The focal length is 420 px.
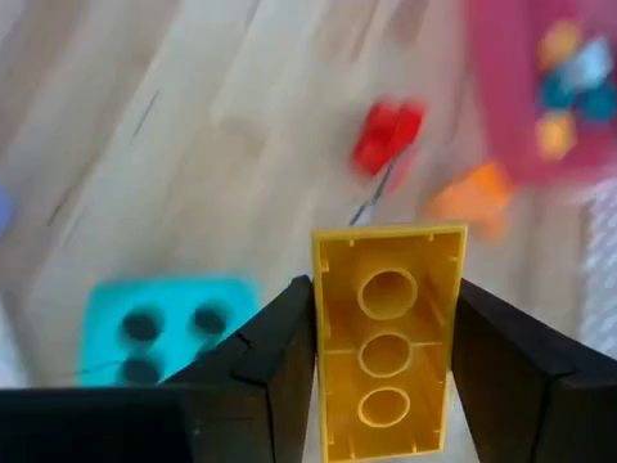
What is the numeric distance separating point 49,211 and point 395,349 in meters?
0.238

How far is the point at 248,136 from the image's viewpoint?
0.300 metres

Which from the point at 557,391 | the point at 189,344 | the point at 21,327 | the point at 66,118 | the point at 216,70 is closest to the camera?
the point at 557,391

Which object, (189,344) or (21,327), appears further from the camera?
(21,327)

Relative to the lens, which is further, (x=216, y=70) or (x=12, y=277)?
(x=216, y=70)

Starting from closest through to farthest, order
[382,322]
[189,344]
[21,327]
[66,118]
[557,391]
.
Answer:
[557,391] < [382,322] < [189,344] < [21,327] < [66,118]

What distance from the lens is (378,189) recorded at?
32.6 centimetres

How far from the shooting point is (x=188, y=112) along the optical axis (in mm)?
290

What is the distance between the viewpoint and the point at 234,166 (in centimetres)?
29.4

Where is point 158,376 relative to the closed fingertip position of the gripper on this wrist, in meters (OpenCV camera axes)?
(-0.085, 0.045, 0.080)

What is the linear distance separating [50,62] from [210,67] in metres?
0.094

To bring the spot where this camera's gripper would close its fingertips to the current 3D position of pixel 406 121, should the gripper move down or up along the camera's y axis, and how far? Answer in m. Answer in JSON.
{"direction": "up", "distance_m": 0.100}

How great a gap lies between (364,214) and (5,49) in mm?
247

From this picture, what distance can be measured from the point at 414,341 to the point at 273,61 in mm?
273

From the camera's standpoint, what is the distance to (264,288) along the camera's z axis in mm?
288

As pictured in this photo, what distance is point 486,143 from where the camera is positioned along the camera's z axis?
0.369m

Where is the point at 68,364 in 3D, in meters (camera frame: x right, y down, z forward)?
(-0.134, 0.075, 0.248)

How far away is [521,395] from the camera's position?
2.52 inches

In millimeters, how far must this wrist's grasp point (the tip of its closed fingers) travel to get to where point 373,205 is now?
221

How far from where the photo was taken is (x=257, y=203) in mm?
296

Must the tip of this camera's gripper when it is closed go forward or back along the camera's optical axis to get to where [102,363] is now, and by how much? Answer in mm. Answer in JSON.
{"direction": "forward", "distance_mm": 75}

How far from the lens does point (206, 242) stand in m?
0.281

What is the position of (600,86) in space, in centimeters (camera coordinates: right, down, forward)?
(29.9, -14.8, 39.9)

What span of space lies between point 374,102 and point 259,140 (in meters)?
0.104

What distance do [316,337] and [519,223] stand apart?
0.334 metres

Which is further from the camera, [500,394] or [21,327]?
[21,327]

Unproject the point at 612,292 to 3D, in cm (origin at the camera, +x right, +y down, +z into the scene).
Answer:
(27.1, 5.5, 34.8)
